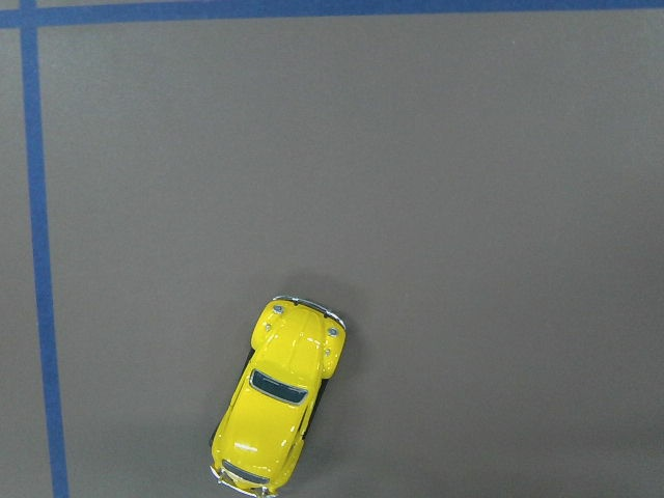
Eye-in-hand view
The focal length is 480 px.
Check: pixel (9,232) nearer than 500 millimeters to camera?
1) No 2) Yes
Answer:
2)
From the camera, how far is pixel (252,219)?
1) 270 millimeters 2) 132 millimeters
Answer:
1)
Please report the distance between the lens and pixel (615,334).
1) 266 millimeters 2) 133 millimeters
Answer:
1)
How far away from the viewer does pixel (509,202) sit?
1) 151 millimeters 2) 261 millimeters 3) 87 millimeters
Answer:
2)
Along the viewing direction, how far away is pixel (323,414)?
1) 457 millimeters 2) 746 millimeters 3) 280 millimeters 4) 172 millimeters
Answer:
3)
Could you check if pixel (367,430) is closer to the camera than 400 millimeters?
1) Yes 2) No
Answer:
1)
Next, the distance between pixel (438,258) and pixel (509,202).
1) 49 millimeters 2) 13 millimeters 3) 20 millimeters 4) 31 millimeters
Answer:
1)
